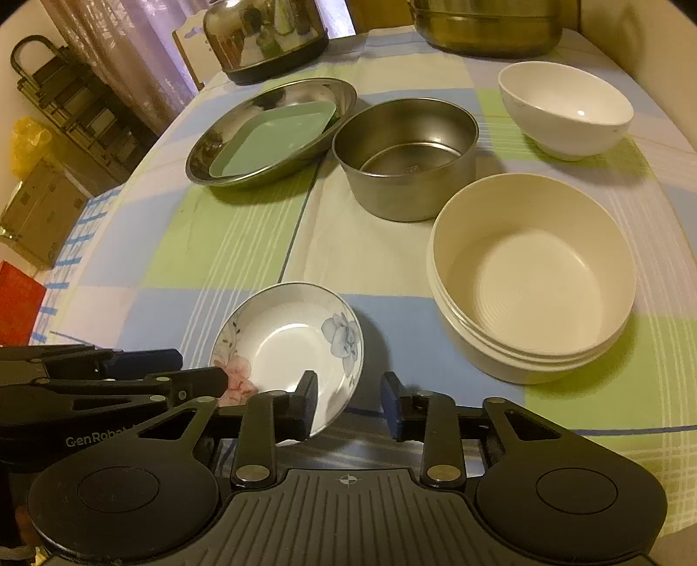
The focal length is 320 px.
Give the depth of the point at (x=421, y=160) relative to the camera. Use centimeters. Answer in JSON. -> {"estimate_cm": 26.0}
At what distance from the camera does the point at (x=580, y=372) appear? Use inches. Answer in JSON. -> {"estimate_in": 5.8}
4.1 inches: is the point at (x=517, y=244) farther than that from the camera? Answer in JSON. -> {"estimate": true}
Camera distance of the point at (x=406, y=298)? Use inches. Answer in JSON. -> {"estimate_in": 8.1}
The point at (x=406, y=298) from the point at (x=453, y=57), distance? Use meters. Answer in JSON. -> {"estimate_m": 0.411}
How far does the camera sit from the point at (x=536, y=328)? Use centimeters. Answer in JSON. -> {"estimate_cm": 16.9}
